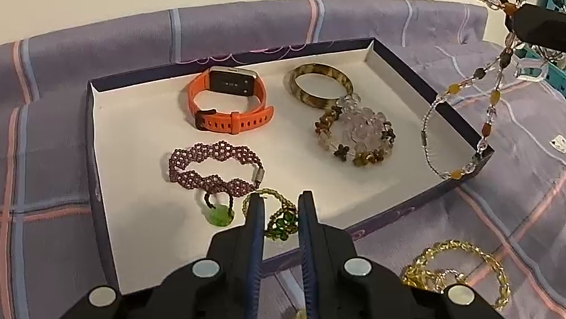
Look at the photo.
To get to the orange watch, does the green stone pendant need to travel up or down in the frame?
Up.
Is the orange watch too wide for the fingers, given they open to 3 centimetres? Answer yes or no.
Yes.
